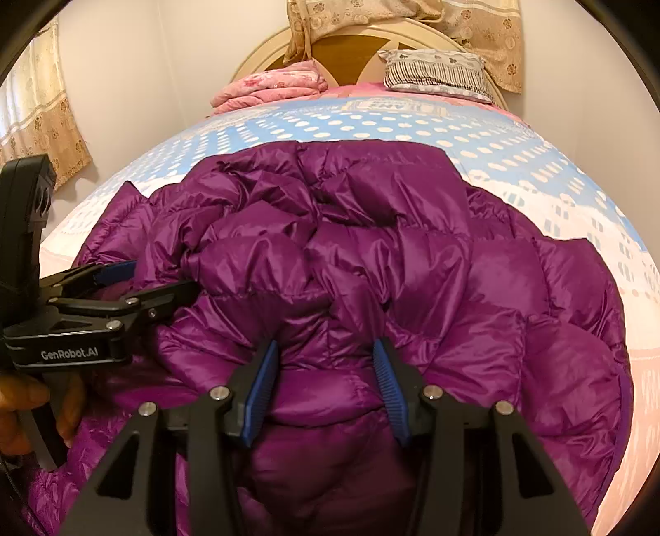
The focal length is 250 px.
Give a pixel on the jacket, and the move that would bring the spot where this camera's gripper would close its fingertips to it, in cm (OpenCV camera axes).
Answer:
[412, 256], offset (4.3, -4.9, -1.2)

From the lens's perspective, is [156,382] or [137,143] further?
[137,143]

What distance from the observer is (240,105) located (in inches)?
38.65

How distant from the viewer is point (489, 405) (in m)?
0.08

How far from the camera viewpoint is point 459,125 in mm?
434

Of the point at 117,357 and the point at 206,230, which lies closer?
the point at 117,357

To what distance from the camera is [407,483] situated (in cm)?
6.5

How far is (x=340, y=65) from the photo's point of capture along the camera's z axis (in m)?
1.09

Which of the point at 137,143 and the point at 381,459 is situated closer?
the point at 381,459

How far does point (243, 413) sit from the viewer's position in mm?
68

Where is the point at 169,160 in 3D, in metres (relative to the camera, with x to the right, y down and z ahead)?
(-0.392, -0.312, 0.507)

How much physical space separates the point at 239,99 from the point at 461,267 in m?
1.32

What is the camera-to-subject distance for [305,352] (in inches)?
4.36

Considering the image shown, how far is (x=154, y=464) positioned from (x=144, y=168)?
771 millimetres

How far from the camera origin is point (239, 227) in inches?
5.42

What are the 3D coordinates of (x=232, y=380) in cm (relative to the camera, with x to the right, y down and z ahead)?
(-3.3, 3.6, 8.3)

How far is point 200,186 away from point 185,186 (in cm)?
2.1

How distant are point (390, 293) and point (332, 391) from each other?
0.172 feet
